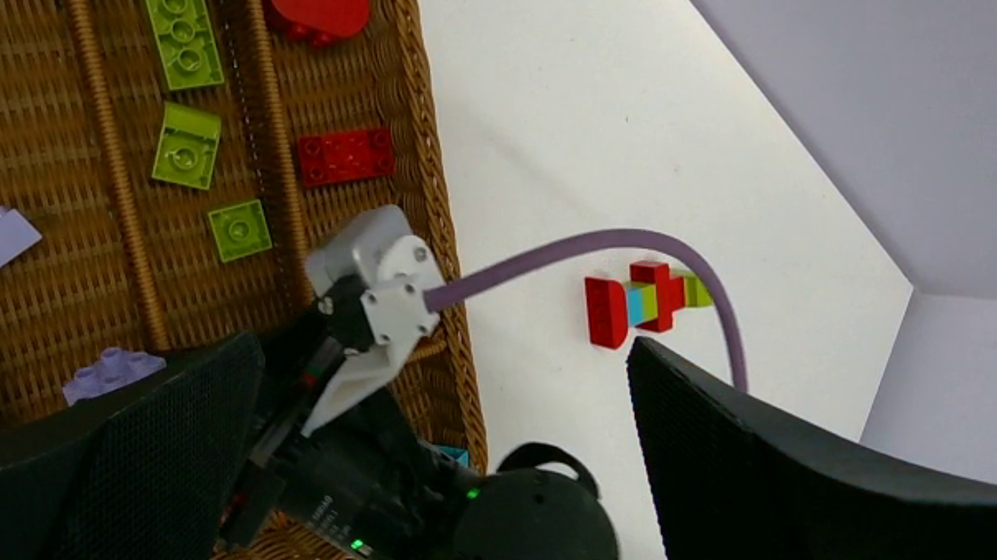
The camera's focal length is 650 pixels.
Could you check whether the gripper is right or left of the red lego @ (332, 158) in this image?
right
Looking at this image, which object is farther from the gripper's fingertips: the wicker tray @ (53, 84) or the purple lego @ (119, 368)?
the wicker tray
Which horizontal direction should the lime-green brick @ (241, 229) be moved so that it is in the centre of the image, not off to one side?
right
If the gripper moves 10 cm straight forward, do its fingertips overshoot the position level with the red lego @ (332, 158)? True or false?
false
